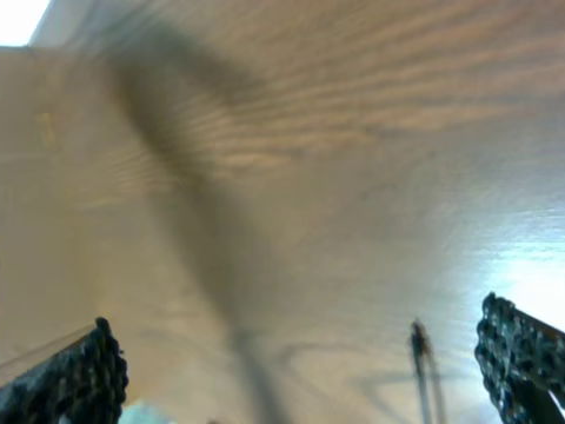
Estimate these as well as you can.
The depth of the point at [257, 390] is 48.2 centimetres.
In this photo, of the point at [506, 138] and the point at [413, 348], the more distant one is the point at [413, 348].
Checking the point at [74, 79] against the point at [33, 146], the farther from the camera turns out to be the point at [33, 146].
Straight-line distance, the point at [33, 146] to the point at [506, 138]: 87.0 centimetres.
Straight-line distance, the point at [378, 234] to the point at [257, 390]: 29.8 centimetres.
The image puts the point at [429, 18] at a depth of 22.9 centimetres.
Going straight from the point at [74, 79] to the point at [429, 18] covers 61.0 centimetres.
